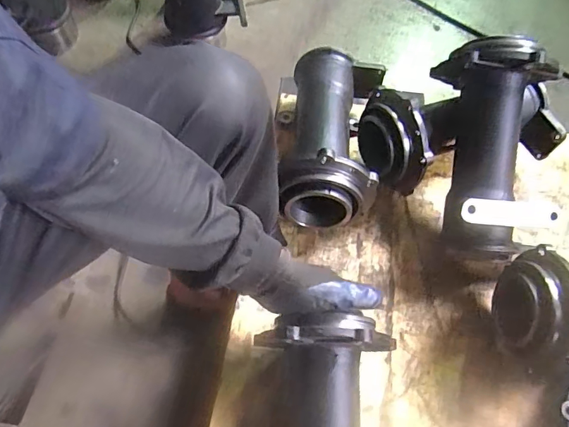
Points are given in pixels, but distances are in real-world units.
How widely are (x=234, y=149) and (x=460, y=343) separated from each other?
17.32 inches

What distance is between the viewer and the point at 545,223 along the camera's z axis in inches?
22.87

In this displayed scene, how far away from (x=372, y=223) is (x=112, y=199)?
1.490 ft

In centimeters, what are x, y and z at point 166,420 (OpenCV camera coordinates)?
(-18.3, 32.2, 68.9)

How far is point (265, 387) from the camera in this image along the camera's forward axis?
58.4 centimetres

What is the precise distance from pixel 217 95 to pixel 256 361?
37.8cm

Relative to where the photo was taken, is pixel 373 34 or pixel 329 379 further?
pixel 373 34

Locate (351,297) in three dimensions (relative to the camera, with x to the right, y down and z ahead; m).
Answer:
(0.072, 0.091, 0.480)

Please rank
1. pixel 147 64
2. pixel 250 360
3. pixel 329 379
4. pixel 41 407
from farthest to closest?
1. pixel 41 407
2. pixel 250 360
3. pixel 329 379
4. pixel 147 64

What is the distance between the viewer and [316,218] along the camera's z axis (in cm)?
67.6

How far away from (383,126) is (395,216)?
161 millimetres

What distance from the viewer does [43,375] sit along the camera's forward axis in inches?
28.27

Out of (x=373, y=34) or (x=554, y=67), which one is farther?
(x=373, y=34)

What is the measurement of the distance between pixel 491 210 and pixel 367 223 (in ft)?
0.667

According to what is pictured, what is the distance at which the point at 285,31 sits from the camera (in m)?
1.092

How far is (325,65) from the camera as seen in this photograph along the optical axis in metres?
0.709

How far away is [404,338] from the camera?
2.066 ft

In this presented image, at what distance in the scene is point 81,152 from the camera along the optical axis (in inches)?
13.21

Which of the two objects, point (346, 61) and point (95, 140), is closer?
point (95, 140)

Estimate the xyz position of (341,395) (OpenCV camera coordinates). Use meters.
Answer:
(0.063, 0.201, 0.491)

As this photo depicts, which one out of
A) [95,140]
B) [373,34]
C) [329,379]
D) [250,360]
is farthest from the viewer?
[373,34]

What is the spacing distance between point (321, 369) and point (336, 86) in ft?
1.397

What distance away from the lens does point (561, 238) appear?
69.9cm
